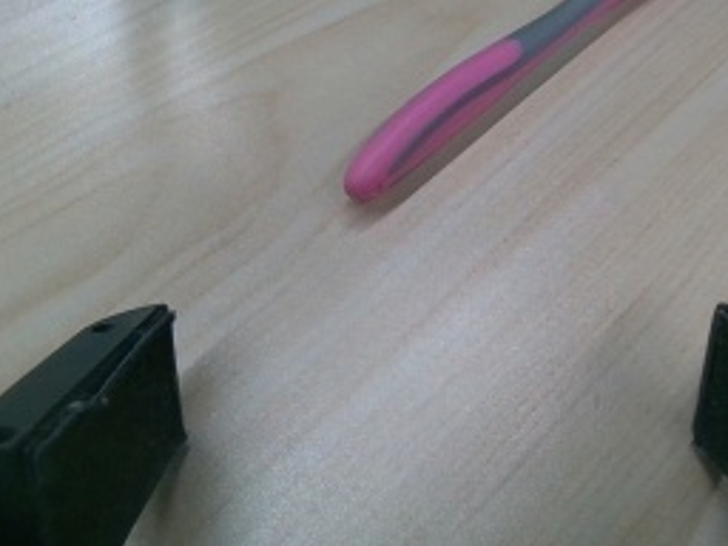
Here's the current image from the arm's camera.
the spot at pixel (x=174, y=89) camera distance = 5.6 inches.
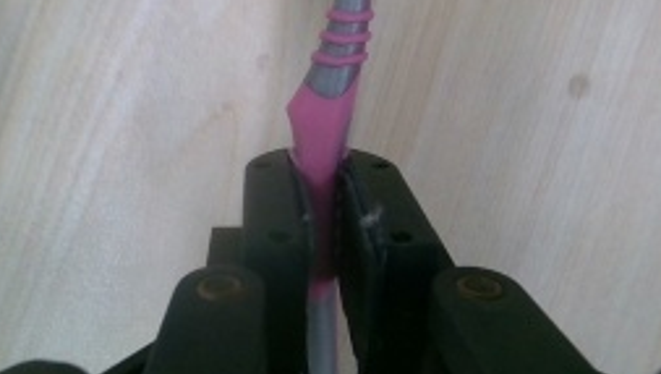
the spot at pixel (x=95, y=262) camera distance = 5.5 inches.
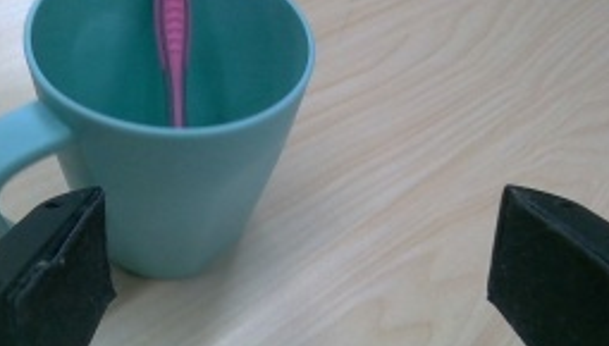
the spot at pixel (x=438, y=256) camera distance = 10.0 inches.
